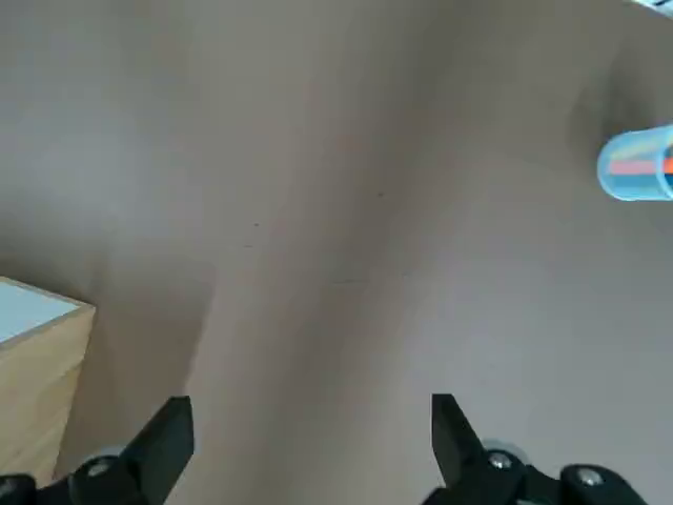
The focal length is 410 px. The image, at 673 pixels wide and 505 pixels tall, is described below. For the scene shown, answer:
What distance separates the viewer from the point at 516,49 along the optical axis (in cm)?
46.8

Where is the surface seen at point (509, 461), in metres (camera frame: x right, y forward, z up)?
(0.040, 0.094, -0.048)

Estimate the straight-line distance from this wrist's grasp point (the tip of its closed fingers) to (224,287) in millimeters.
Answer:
377

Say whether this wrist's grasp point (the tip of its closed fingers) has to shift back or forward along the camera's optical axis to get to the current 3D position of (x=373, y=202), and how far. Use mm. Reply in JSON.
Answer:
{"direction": "forward", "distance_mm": 338}

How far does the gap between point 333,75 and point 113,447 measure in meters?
0.56

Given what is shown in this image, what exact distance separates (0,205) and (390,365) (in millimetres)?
520

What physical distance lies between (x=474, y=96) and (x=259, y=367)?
426mm

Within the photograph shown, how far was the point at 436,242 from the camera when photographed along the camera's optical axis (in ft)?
1.65

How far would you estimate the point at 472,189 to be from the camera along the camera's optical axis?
1.613ft

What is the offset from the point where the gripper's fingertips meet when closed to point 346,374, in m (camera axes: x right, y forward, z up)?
(0.020, 0.371, -0.100)

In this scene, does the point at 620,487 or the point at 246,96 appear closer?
the point at 620,487

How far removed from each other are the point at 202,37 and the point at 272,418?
47.6cm

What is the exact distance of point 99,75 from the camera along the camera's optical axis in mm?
469

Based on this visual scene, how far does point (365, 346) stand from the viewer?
0.52 meters

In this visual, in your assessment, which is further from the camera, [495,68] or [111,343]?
[111,343]

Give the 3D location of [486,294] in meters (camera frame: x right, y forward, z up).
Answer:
(0.187, 0.512, -0.050)

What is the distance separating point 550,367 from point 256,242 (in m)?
0.41

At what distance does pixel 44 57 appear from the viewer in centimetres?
46.6

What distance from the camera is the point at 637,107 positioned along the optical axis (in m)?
0.48

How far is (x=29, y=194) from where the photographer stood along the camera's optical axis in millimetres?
489

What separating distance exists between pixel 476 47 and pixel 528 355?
383 mm

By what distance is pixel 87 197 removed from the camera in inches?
19.29

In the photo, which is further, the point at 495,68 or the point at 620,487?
the point at 495,68

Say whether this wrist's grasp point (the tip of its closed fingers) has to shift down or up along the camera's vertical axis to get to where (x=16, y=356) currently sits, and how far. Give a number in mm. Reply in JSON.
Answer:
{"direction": "down", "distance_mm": 43}

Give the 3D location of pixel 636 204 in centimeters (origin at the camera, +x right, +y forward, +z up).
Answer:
(36.7, 49.6, 6.1)
